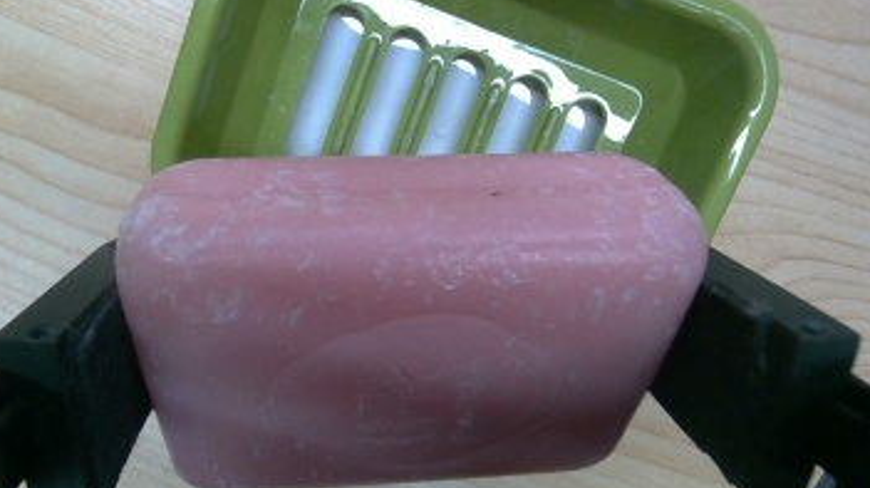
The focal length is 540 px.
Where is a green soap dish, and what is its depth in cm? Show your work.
Location: (695, 33)
Edges: (184, 35), (773, 101)
Apparent span = sqrt((773 - 184)^2 + (101 - 35)^2) = 593 px
Real span: about 12.9 cm
Depth = focal length * real span / apparent span = 540 * 12.9 / 593 = 11.7 cm
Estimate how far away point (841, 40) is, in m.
0.151
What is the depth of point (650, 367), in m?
0.073
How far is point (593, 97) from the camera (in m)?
0.141
